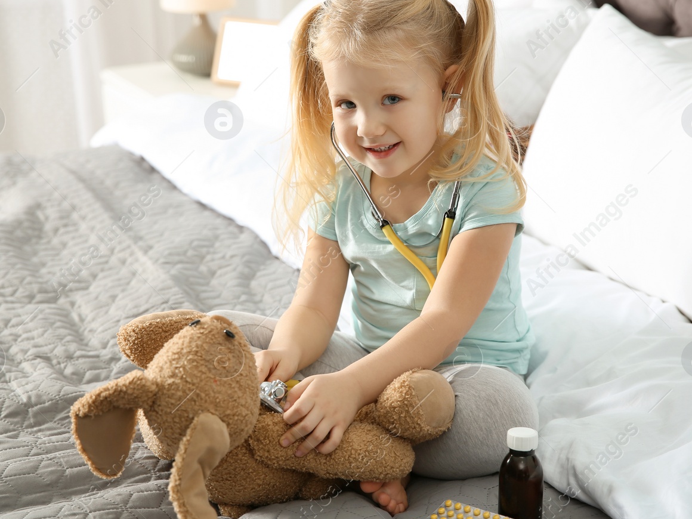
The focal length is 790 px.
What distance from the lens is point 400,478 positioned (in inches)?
31.9

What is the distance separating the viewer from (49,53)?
9.34 feet

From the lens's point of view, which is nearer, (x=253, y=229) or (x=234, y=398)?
(x=234, y=398)

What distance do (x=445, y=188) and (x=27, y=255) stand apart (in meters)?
0.81

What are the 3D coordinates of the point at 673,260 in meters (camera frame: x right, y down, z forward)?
(0.42, 0.00, 1.02)

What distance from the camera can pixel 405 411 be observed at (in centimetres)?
78

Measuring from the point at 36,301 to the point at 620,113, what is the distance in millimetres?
930

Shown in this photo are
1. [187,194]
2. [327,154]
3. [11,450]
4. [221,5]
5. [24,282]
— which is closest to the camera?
[11,450]

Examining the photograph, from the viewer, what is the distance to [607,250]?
113 centimetres

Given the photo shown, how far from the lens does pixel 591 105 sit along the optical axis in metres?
1.20

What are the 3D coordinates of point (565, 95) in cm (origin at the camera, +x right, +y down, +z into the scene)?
(35, -26, 126)

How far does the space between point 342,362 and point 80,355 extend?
37 cm

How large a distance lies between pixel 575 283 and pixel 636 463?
0.40m

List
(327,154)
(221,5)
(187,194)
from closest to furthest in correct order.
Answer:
(327,154), (187,194), (221,5)

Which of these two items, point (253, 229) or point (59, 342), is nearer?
point (59, 342)

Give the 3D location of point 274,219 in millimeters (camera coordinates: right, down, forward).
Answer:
(-116, -66, 1279)

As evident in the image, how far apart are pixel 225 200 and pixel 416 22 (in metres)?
0.71

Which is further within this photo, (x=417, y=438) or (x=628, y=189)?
(x=628, y=189)

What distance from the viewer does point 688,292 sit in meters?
1.00

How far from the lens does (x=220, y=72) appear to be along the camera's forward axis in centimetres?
248

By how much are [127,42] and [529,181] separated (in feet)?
6.80

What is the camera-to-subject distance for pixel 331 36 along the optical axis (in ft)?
2.95

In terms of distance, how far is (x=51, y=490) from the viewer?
0.82 metres
